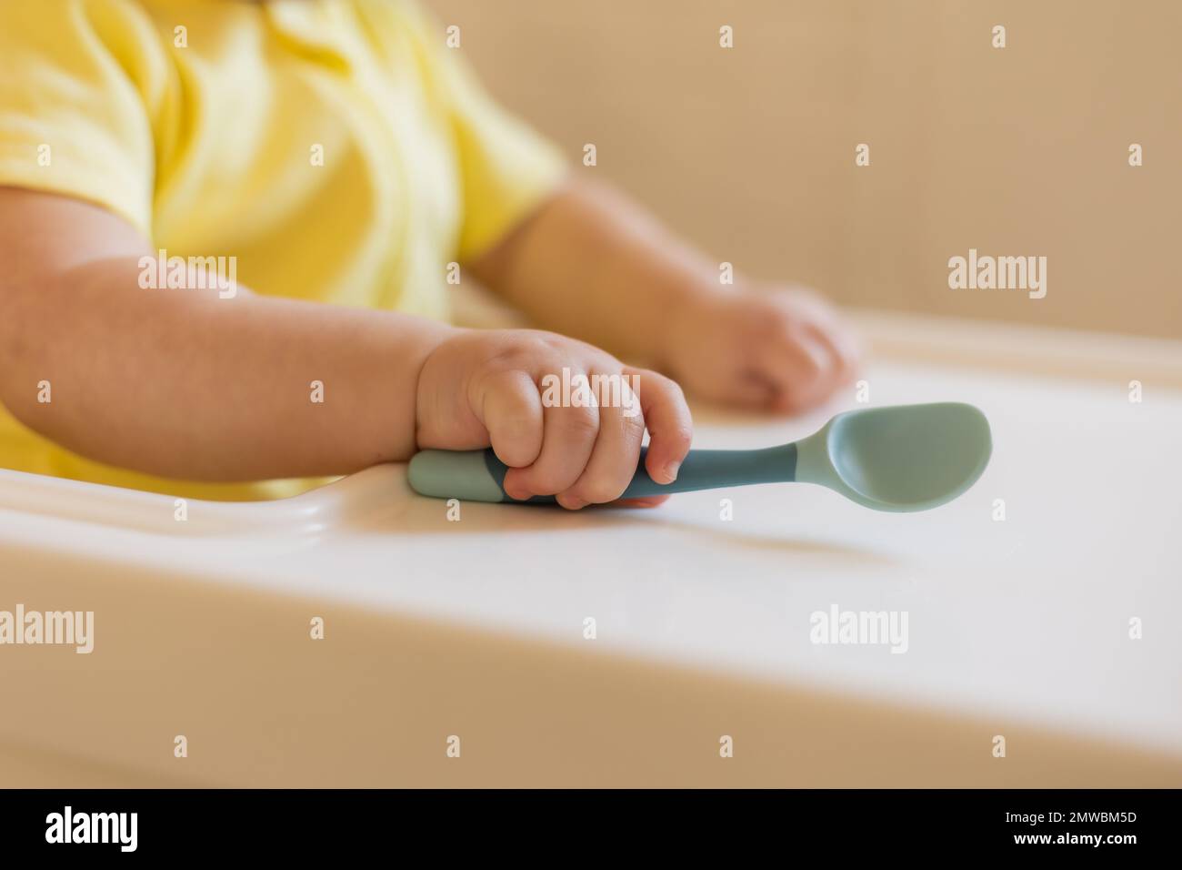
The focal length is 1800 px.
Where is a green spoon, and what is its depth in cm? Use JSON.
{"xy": [824, 459], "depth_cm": 42.1}
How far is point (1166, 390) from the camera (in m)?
0.535
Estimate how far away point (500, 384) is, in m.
0.406
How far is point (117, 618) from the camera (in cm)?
37.9
